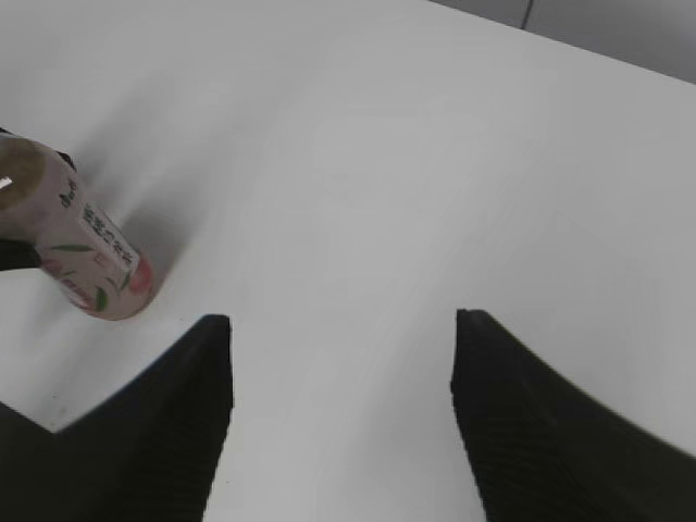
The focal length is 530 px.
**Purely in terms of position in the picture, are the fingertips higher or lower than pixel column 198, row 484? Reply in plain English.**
The fingertips are higher in the picture.

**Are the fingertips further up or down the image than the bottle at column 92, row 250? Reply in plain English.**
The fingertips are further down in the image.

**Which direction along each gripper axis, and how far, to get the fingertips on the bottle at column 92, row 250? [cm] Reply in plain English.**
Using the gripper's own axes, the move from the fingertips to the bottle at column 92, row 250 is 16.2 cm left, 7.9 cm down and 22.5 cm forward.

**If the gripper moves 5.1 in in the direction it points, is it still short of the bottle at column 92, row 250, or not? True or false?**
True

